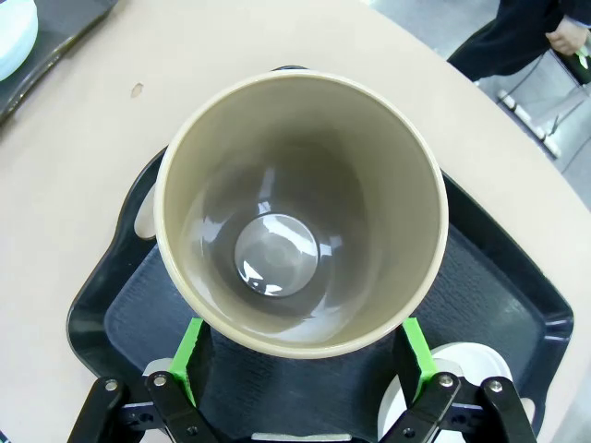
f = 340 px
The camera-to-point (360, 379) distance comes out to 24.2 cm.
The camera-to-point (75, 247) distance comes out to 23.1 cm.
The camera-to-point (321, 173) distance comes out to 13.7 cm.
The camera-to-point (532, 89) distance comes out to 147.1 cm.
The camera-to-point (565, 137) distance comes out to 147.9 cm.
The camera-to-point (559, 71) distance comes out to 156.0 cm.
